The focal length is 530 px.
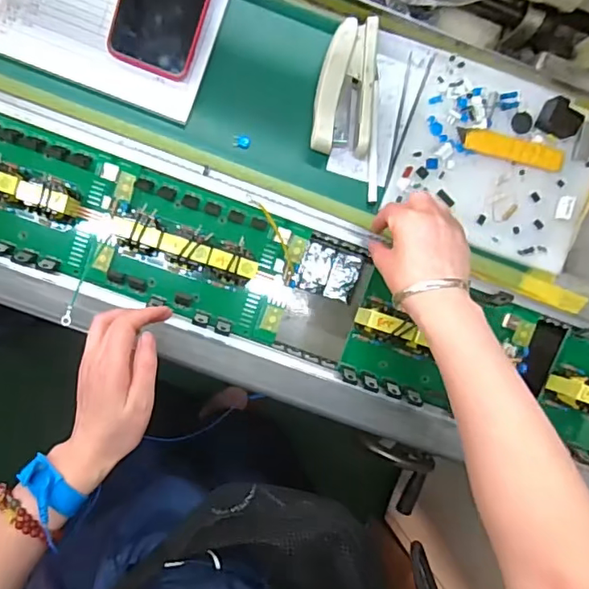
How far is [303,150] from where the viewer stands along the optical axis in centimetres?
51.9

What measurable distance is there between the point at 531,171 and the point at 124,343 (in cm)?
41.8

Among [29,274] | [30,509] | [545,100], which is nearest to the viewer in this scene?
[30,509]

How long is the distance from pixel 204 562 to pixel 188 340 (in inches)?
7.89

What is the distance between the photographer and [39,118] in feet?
1.570

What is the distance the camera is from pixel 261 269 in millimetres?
529

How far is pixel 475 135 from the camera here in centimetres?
53.3

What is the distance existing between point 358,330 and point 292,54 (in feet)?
0.891

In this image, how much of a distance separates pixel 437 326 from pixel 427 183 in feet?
0.597

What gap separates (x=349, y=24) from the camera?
0.498 meters

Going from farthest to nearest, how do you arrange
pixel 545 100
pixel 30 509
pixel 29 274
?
pixel 545 100, pixel 29 274, pixel 30 509

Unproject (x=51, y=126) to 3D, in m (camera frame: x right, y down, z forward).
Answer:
(-0.230, -0.157, 0.477)

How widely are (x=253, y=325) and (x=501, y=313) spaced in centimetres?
25.4

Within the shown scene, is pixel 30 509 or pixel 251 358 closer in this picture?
pixel 30 509

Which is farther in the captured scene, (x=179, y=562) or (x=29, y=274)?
(x=29, y=274)

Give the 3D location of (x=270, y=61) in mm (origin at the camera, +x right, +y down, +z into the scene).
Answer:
(-26, -217, 510)

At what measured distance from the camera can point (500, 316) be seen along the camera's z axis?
0.571m

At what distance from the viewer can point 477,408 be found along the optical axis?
14.98 inches

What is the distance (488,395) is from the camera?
1.244 feet

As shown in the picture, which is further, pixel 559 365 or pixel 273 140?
pixel 559 365

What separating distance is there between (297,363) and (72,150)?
1.004 ft

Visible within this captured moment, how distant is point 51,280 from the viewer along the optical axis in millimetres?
487

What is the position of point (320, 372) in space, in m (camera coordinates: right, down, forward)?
(0.024, 0.081, 0.540)
